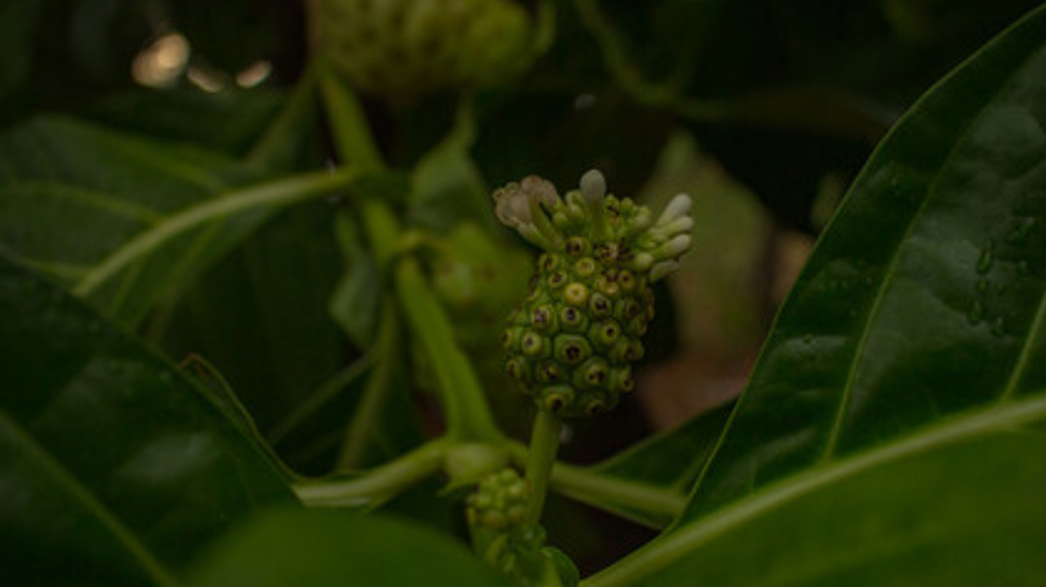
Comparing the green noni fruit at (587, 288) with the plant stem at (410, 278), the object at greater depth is the plant stem.
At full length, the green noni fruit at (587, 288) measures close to 0.035 m.
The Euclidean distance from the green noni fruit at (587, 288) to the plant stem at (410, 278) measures 0.108 m.
